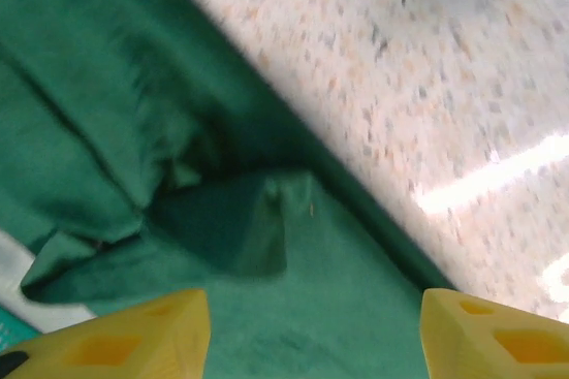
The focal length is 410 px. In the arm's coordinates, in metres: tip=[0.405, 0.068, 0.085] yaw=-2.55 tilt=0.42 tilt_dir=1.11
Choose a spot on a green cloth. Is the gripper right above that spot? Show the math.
Green cloth: at (143, 161)
Going straight down, the gripper lands at: (386, 136)
Offset right in the image ≈ -0.112 m
Offset up in the image ≈ -0.033 m
Image right, in the arm's axes = (cos(yaw), sin(yaw)) = (cos(-2.55), sin(-2.55)) = (-0.830, -0.558)
Image up, in the arm's axes = (-sin(yaw), cos(yaw)) = (0.558, -0.830)
Move = offset right × image right + offset up × image up = -0.112 × (-0.830, -0.558) + (-0.033) × (0.558, -0.830) = (0.075, 0.090) m
New position = tip + move = (0.405, 0.068) + (0.075, 0.090) = (0.480, 0.158) m
Length of the move = √(0.075² + 0.090²) = 0.117 m
Lined up (within 0.02 m)? 0.117 ≥ 0.02, so no
